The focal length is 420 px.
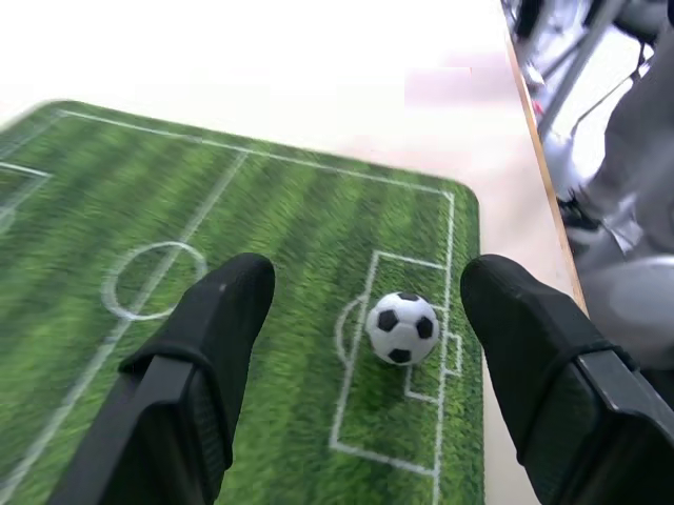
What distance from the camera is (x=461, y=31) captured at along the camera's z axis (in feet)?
1.16

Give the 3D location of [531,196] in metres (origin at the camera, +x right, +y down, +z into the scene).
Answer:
(0.098, -0.029, 0.209)

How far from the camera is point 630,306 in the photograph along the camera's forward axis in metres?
0.37

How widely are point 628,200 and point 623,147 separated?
0.17m

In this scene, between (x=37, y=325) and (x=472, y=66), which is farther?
(x=472, y=66)

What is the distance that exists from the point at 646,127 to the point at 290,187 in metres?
1.05

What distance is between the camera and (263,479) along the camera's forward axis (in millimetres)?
118

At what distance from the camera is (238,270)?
9.5 cm

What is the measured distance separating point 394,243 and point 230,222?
7.6 cm

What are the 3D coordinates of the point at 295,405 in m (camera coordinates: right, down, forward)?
(-0.013, 0.049, 0.133)

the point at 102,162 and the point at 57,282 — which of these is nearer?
the point at 57,282

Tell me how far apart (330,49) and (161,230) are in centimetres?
21.5

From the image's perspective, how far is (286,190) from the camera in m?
0.21

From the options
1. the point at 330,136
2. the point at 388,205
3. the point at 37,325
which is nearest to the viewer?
the point at 37,325

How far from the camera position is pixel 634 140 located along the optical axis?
0.97 metres

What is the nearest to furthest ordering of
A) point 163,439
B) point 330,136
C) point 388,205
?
point 163,439, point 388,205, point 330,136

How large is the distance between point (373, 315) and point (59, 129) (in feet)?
0.73

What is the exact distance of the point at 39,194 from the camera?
201 millimetres

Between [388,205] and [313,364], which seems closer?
[313,364]

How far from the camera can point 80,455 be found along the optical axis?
2.34 inches

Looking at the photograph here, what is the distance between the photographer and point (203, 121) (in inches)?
9.78

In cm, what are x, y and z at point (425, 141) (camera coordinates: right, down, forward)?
(5.1, -6.5, 24.0)

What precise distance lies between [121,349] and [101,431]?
94 millimetres
